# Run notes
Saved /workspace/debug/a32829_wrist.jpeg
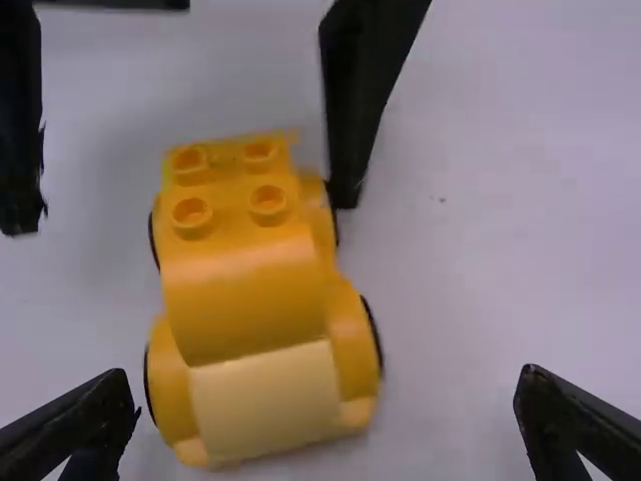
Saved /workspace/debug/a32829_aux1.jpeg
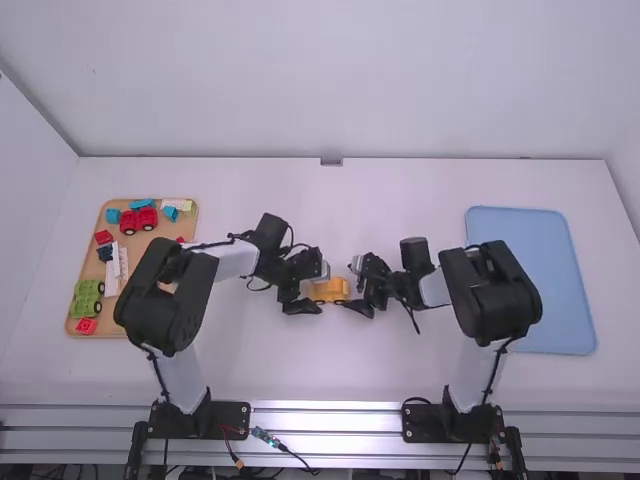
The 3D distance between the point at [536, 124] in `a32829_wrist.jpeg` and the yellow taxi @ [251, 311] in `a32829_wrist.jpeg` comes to 17.9 centimeters.
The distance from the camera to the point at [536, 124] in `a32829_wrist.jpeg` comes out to 19.2 centimeters.
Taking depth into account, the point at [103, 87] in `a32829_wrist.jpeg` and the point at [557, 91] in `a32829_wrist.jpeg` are 25.1 centimeters apart.
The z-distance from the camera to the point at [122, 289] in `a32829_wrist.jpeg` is 14.3 centimeters.
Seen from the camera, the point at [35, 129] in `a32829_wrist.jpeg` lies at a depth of 11.5 centimeters.
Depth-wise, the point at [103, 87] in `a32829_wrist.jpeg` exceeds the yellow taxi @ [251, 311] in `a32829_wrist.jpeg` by 14.0 centimeters.
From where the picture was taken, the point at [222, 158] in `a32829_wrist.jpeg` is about 10.4 centimeters away.
